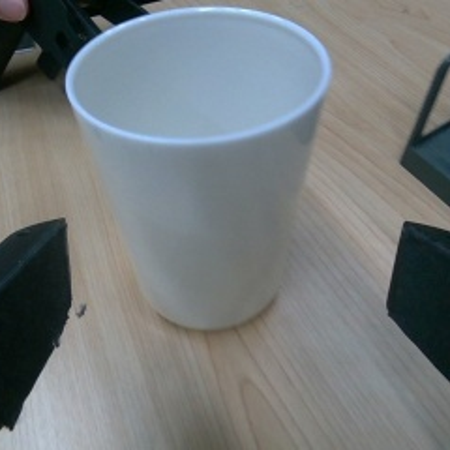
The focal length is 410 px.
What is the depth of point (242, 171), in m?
0.10
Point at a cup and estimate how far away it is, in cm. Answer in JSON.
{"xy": [201, 158], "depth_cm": 9.9}
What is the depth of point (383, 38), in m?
0.32
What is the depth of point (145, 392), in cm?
15.5
